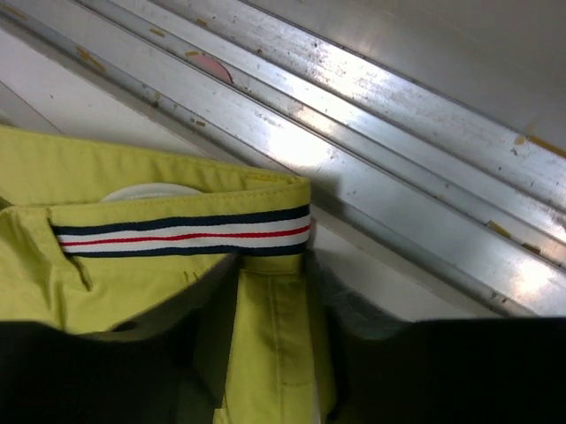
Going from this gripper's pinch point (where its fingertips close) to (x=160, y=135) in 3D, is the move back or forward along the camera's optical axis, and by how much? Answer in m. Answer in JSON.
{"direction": "forward", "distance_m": 0.024}

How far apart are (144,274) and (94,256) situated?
3.0 cm

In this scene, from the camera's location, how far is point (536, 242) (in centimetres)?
13.3

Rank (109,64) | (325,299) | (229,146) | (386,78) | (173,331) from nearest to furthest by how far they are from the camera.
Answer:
(173,331), (325,299), (386,78), (229,146), (109,64)

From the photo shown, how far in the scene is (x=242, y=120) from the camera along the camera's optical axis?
166 mm

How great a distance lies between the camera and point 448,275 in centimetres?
14.2

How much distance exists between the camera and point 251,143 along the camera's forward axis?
0.542 ft

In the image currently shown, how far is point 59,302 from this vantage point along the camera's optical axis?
0.197 metres

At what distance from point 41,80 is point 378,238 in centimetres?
20.4

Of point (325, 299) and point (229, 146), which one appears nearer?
point (325, 299)

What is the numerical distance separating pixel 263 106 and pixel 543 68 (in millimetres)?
108

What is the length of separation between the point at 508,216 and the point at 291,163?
91mm

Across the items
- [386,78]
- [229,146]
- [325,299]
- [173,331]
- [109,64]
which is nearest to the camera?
[173,331]

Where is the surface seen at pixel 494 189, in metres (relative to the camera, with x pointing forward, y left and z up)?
(0.134, -0.081, 0.010)

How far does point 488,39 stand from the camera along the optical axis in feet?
0.406

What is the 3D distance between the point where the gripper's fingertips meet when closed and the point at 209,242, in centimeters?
2.8

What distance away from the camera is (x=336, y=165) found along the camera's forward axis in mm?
153

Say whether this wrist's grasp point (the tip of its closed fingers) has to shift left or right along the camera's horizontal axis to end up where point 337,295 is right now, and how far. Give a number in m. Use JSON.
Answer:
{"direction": "right", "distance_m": 0.020}

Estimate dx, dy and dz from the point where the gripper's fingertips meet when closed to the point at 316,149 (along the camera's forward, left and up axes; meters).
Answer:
(0.006, -0.019, 0.048)

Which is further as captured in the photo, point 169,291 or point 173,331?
point 169,291

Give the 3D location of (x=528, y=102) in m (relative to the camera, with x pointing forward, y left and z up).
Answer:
(0.122, -0.086, 0.040)

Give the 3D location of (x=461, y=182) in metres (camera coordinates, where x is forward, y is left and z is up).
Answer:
(0.138, -0.070, 0.013)

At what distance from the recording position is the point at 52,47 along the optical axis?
0.661 feet

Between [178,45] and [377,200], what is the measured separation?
4.97 inches

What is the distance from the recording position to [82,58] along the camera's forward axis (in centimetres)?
19.6

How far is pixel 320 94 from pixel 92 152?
108 mm

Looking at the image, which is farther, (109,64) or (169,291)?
(109,64)
